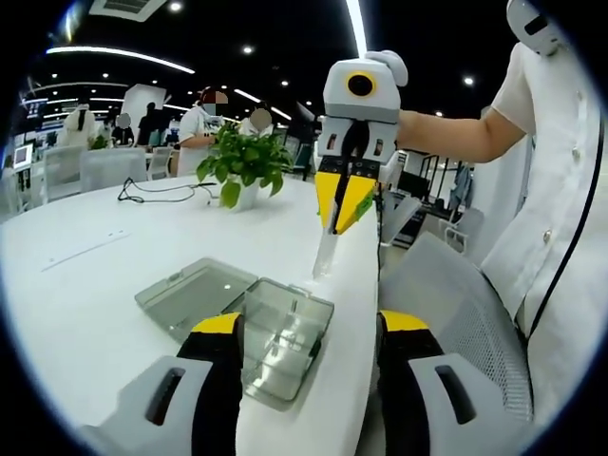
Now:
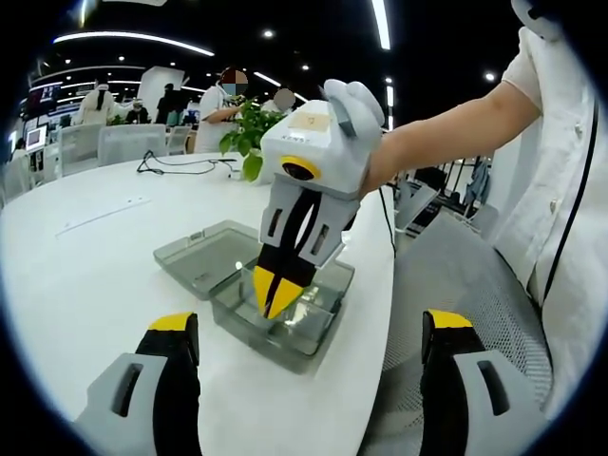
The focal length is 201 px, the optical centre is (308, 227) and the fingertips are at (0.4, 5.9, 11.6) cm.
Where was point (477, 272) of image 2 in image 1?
[463, 298]
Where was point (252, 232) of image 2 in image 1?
[230, 270]
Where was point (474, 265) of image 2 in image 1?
[460, 291]
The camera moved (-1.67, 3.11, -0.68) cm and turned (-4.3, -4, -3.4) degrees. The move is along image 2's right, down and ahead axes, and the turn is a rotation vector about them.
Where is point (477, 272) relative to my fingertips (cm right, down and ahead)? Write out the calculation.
Same point in image 1: (463, 298)
Lens distortion: too large to triangulate
Depth ~ 20.4 cm
Right of the camera ~ 24.0 cm
Down from the camera ~ 6.4 cm
Offset = (right, down, depth) - fingertips = (24.0, 6.4, 20.4) - (0.4, 5.9, 11.6) = (23.6, 0.5, 8.8) cm
Would closing now pinch that exact spot? no
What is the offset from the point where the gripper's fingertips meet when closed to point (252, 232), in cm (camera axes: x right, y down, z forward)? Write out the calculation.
Same point in image 1: (230, 270)
Lens distortion: too large to triangulate
Depth ~ 32.7 cm
Right of the camera ~ -9.4 cm
Down from the camera ~ 0.8 cm
Offset = (right, down, depth) - fingertips = (-9.4, 0.8, 32.7) - (0.4, 5.9, 11.6) = (-9.8, -5.1, 21.1) cm
Would closing now pinch that exact spot? no
